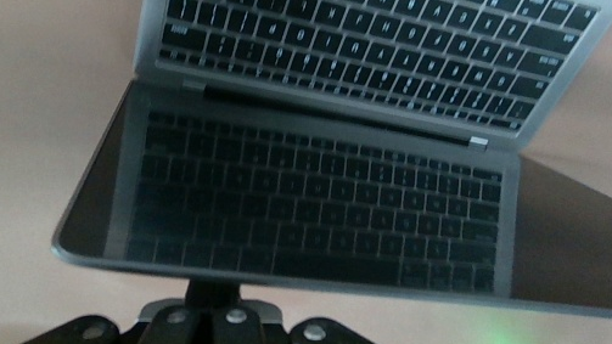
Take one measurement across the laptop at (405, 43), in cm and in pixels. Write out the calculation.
Real size ≈ 30.2 cm
Edge pixels: (140, 26), (587, 56)
Size in the image = √((587 - 140)² + (56 - 26)²) = 448 px
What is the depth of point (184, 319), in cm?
11.6
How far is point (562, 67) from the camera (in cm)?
32.6
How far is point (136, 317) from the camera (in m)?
0.437
